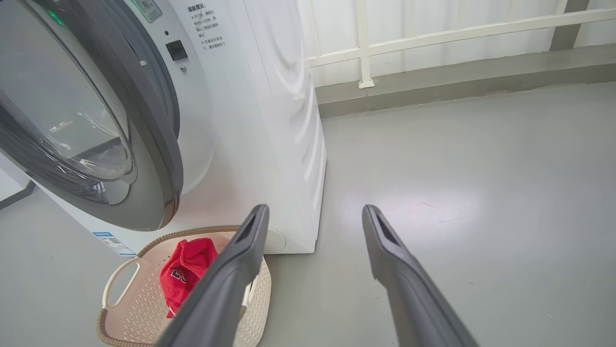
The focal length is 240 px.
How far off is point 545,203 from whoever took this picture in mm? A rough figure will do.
574
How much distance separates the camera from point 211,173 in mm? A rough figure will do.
439
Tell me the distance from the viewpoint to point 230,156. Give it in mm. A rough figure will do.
409
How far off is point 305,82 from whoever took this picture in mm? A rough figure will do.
635
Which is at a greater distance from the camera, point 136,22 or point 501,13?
point 501,13
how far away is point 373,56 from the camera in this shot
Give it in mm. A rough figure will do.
1222
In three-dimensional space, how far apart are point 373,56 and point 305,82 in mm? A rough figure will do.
800
